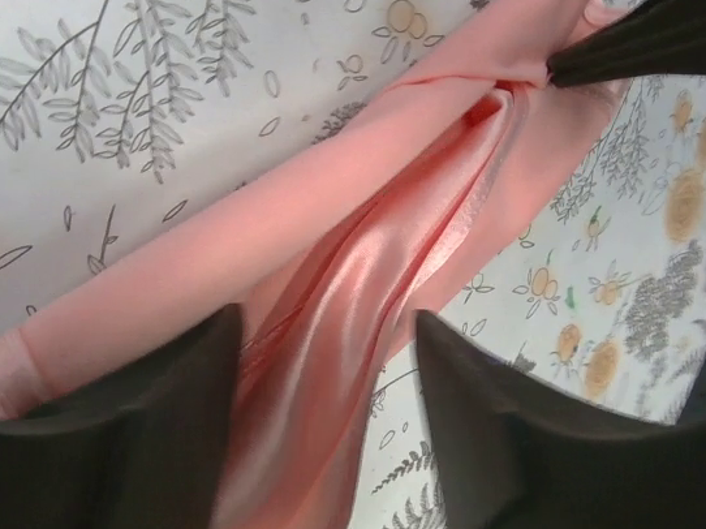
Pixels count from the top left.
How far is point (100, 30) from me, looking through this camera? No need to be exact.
around 12 cm
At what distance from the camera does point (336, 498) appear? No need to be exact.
around 16 cm
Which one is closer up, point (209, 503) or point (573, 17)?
point (209, 503)
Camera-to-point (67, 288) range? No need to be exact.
around 13 cm
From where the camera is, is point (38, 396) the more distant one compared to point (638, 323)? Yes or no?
no
